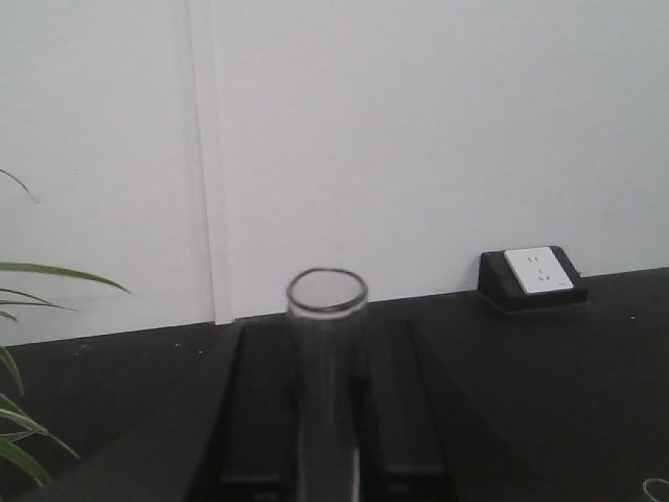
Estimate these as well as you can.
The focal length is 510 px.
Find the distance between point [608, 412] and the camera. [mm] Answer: 580 mm.
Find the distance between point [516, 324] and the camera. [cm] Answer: 77.4 cm.
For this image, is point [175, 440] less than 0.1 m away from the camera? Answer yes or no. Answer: Yes.
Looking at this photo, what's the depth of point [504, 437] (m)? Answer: 0.542 m.
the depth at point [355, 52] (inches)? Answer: 28.5 in.
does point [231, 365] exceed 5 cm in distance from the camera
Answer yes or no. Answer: Yes.
